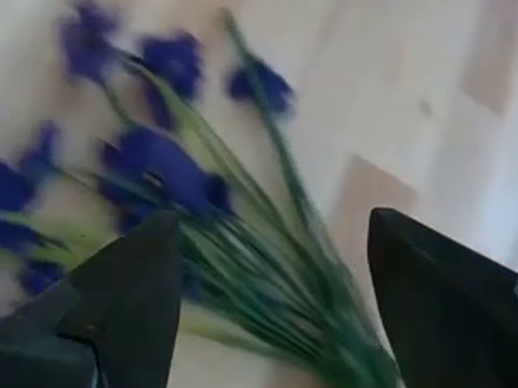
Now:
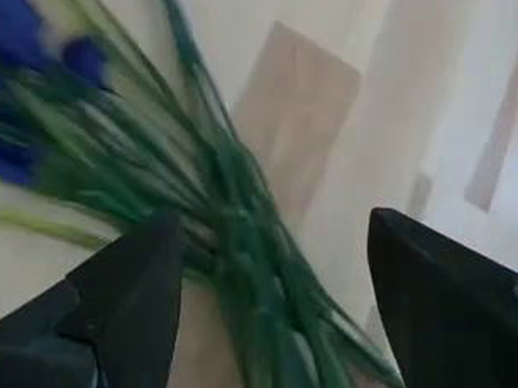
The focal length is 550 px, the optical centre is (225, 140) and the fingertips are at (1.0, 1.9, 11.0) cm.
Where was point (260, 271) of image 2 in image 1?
[359, 364]
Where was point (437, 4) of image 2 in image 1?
[473, 129]
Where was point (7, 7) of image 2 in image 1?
[173, 162]
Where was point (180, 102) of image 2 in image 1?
[286, 222]
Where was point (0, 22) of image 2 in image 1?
[170, 175]
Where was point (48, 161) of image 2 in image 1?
[201, 278]
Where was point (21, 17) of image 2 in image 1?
[186, 171]
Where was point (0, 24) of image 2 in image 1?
[171, 176]
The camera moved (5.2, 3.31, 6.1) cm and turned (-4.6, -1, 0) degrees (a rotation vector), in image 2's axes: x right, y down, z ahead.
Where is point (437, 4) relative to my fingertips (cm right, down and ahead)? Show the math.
Same point in image 1: (473, 129)
Lens distortion: small
Corrected for the turn = (473, 129) rotated by (4.6, 1, 0) degrees = (486, 84)
Disparity in y = 84 - 4 = 80 px
Pixels from centre = 84 - 140 = -56 px
Depth = (focal length * move down - pixels from centre * move ahead) / disparity = (550 * 3.31 - (-56) * 6.1) / 80 = (1820.5 - (-341.6)) / 80 = 2162.1 / 80 = 27.0 cm
Right of the camera = (x - centre x) * depth / focal length = (437 - 225) * 27.0 / 550 = 10.4 cm
Down from the camera = (y - centre y) * depth / focal length = (4 - 140) * 27.0 / 550 = -6.7 cm
From the fingertips = (right, down, depth) - fingertips = (10.4, -6.7, 27.0) - (1.0, 1.9, 11.0) = (9.4, -8.6, 16.0) cm
Between the fingers? no
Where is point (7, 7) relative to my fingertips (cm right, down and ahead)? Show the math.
Same point in image 1: (173, 162)
Lens distortion: small
Corrected for the turn = (173, 162) rotated by (4.6, 1, 0) degrees = (183, 118)
Disparity in x = 183 - 7 = 176 px
Pixels from centre = 183 - 225 = -42 px
Depth = (focal length * move right - pixels from centre * move ahead) / disparity = (550 * 5.2 - (-42) * 6.1) / 176 = (2860 - (-256.2)) / 176 = 3116.2 / 176 = 17.7 cm
Right of the camera = (x - centre x) * depth / focal length = (7 - 225) * 17.7 / 550 = -7.0 cm
Down from the camera = (y - centre y) * depth / focal length = (7 - 140) * 17.7 / 550 = -4.3 cm
From the fingertips = (right, down, depth) - fingertips = (-7.0, -4.3, 17.7) - (1.0, 1.9, 11.0) = (-8.0, -6.2, 6.7) cm
Between the fingers? no
